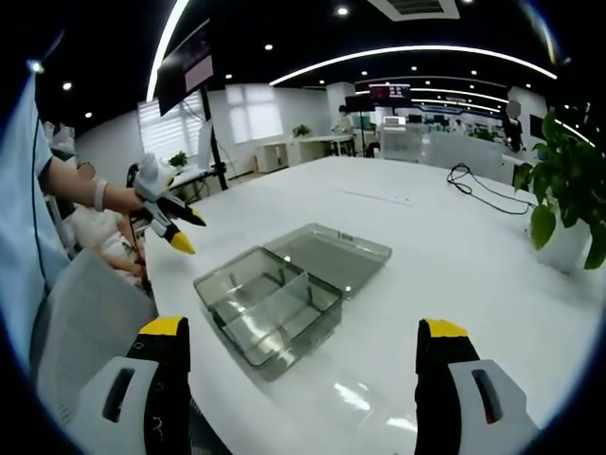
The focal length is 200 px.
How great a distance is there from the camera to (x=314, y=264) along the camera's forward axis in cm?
27.0

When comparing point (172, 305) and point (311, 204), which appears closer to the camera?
point (172, 305)

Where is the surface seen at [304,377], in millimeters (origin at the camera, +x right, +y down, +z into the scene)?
(1, 141, 156)

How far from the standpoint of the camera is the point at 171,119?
330.7 cm

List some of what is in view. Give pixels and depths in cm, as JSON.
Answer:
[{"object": "box", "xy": [270, 302], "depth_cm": 19.7}]

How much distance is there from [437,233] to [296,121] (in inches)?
236.14

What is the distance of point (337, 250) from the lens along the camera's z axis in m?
0.297

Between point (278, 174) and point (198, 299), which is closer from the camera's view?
point (198, 299)

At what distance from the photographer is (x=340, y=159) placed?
1.150 m

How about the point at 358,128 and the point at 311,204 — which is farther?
the point at 358,128

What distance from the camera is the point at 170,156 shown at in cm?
358.0

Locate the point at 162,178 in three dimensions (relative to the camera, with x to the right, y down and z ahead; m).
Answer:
(-0.249, -0.093, 0.280)

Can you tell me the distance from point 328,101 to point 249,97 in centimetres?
284.9

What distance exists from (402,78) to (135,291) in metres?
6.511

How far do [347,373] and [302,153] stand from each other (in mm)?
4001

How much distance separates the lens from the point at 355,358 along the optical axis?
16.7cm

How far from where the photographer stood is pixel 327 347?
18.5 centimetres

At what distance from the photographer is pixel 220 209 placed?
2.062ft
